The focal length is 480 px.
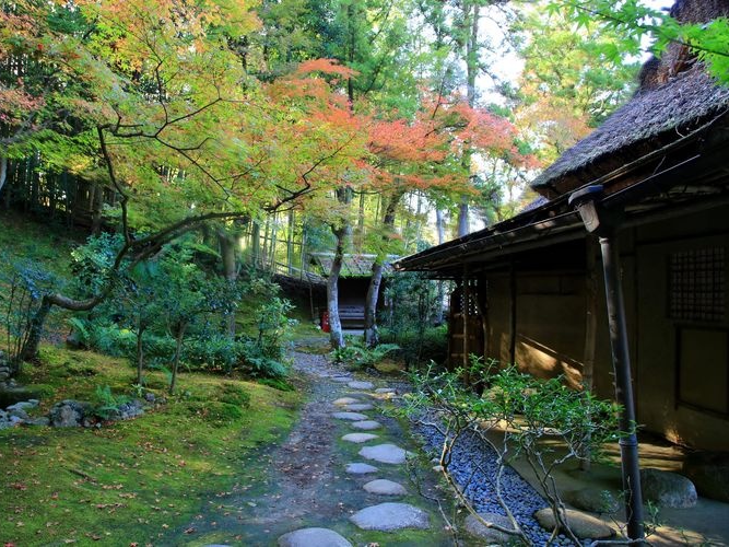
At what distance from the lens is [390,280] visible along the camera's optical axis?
18260 millimetres

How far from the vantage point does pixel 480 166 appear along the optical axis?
1667 cm

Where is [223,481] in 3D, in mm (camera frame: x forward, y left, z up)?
(4550, 1339, -1974)

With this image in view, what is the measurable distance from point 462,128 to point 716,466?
9.80 meters

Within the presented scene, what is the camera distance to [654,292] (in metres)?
5.88

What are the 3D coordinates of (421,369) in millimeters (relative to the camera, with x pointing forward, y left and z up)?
(12292, -1437, -2428)

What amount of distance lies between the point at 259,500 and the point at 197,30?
5009 millimetres

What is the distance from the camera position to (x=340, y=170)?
23.8ft

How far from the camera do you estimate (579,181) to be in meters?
7.00

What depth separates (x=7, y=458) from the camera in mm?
3897

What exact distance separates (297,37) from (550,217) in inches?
376

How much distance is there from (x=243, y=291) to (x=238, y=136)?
3065mm

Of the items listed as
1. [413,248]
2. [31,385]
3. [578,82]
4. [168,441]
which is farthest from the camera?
[413,248]

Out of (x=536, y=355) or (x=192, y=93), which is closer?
(x=192, y=93)

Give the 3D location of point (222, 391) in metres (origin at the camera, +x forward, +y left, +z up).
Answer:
(7.61, 2.26, -1.86)

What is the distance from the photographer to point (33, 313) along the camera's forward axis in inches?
289

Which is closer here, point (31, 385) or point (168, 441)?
point (168, 441)

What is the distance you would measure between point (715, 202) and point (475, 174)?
11.1m

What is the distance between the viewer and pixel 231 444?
5.64 metres

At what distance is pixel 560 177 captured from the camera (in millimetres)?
7103

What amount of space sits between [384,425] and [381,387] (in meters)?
3.08

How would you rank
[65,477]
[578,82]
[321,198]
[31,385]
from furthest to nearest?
[578,82] → [321,198] → [31,385] → [65,477]

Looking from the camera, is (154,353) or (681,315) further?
(154,353)
